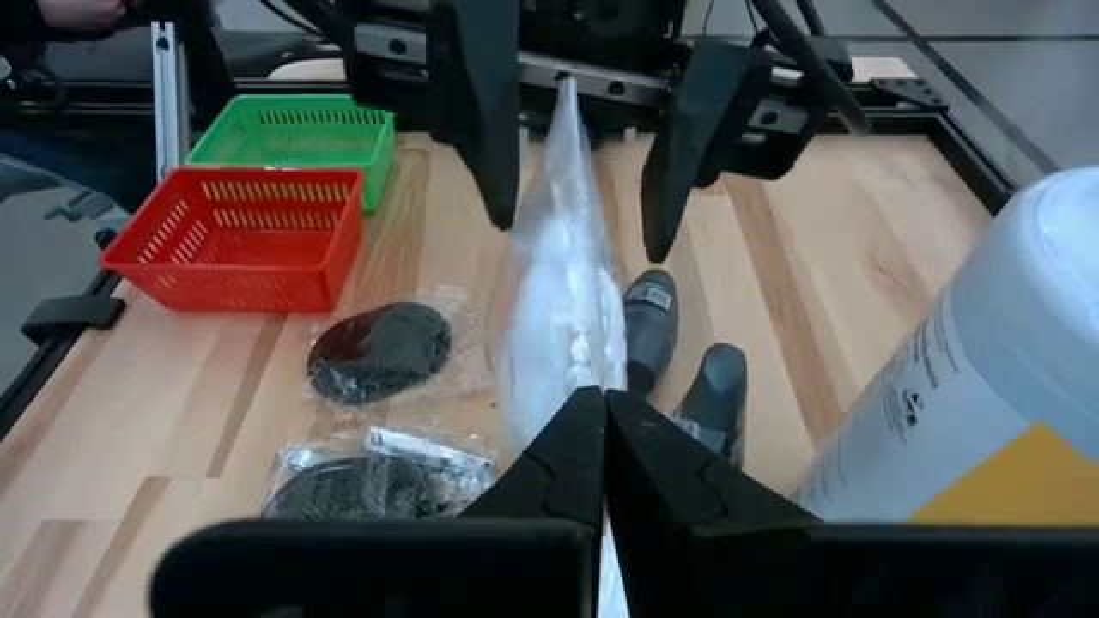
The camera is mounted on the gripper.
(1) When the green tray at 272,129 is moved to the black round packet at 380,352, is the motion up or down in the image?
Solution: down
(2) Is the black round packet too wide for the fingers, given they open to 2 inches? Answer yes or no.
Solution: yes
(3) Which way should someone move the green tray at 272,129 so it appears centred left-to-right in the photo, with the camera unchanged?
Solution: right
